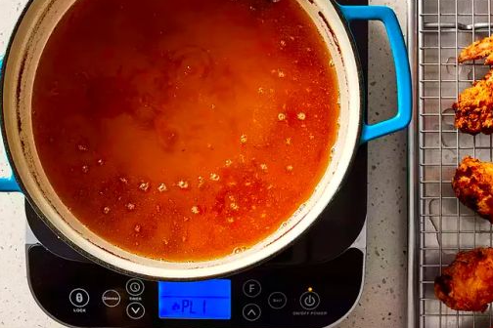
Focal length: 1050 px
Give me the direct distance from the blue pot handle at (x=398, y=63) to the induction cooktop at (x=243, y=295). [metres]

That's roughly 0.242m.

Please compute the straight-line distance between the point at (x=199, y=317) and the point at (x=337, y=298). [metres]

Somewhere around 0.120m.

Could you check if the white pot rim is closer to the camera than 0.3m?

No.

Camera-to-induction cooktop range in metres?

The induction cooktop sits about 0.896m away.

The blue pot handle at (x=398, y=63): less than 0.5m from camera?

No.

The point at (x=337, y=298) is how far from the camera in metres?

It's 0.896m away.

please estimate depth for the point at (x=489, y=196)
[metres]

It's roughly 0.872m from the lens.

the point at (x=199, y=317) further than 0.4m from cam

Yes.

